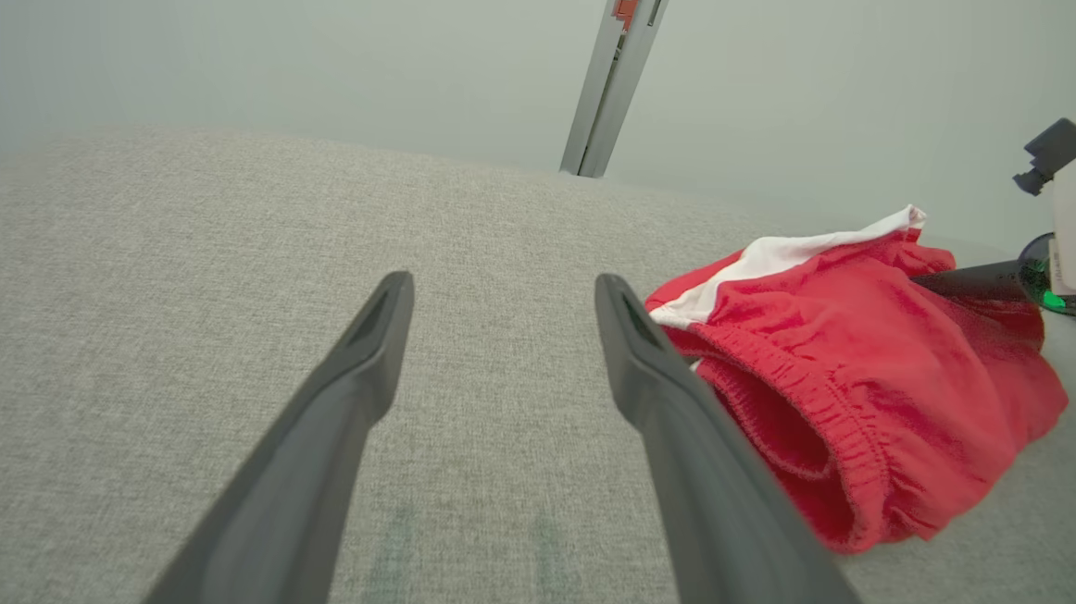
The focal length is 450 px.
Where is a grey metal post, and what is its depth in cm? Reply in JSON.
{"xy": [625, 56], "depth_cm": 63.0}
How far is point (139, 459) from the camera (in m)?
0.151
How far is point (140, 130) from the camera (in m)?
0.343
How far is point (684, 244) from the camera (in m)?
0.322
